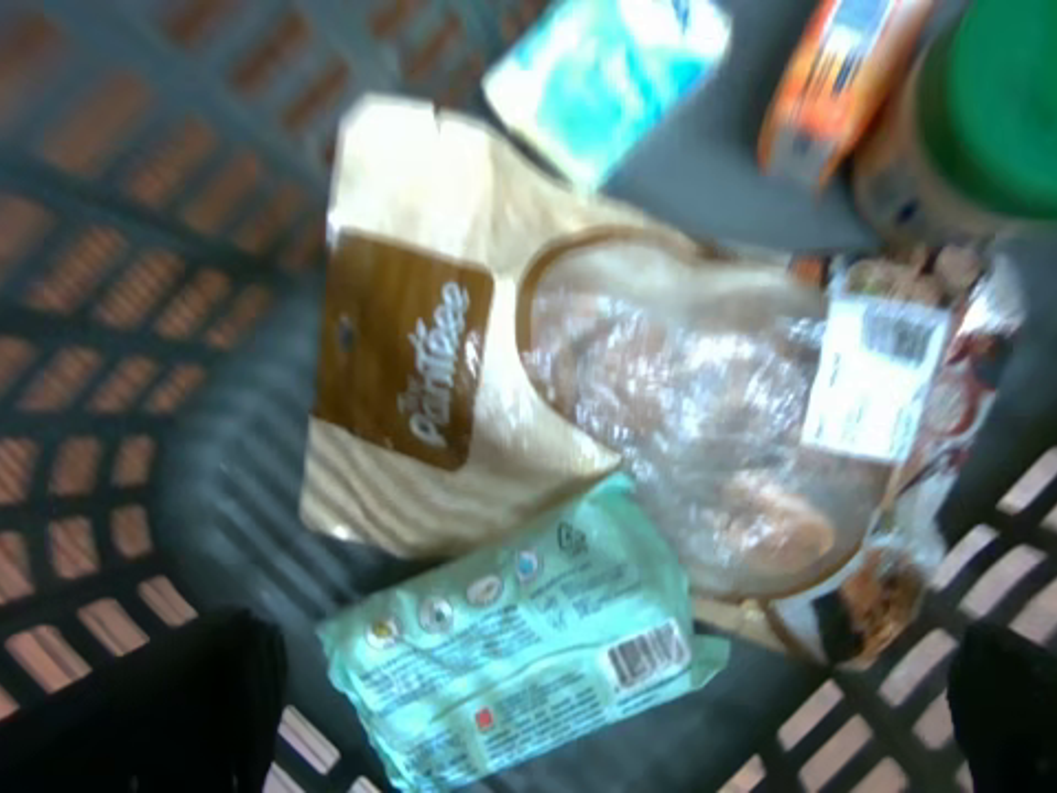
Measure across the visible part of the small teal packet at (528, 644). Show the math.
True size ≈ 11.9 cm
Endpoints: (364, 726), (682, 569)
Apparent size = sqrt((682 - 364)^2 + (726 - 569)^2) = 355 px
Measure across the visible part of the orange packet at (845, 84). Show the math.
True size ≈ 3.1 cm
Endpoints: (791, 57), (882, 103)
Apparent size = sqrt((882 - 791)^2 + (103 - 57)^2) = 102 px
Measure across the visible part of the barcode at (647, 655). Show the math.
True size ≈ 2.6 cm
Endpoints: (612, 671), (683, 641)
Apparent size = sqrt((683 - 612)^2 + (671 - 641)^2) = 77 px
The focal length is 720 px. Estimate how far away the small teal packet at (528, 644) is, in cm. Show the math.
Depth = focal length * true size / apparent size = 720 * 11.9 / 355 = 24.1 cm
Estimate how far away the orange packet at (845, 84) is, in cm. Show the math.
Depth = focal length * true size / apparent size = 720 * 3.1 / 102 = 21.9 cm
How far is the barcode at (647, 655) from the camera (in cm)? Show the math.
Depth = focal length * true size / apparent size = 720 * 2.6 / 77 = 24.3 cm
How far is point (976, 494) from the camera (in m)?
0.247
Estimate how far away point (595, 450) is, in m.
0.231
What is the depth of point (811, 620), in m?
0.248
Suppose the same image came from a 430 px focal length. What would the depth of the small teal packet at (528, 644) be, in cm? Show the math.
Depth = focal length * true size / apparent size = 430 * 11.9 / 355 = 14.4 cm
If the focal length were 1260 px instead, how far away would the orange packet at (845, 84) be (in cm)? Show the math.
Depth = focal length * true size / apparent size = 1260 * 3.1 / 102 = 38.3 cm
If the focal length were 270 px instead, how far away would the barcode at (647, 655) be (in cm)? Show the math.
Depth = focal length * true size / apparent size = 270 * 2.6 / 77 = 9.1 cm
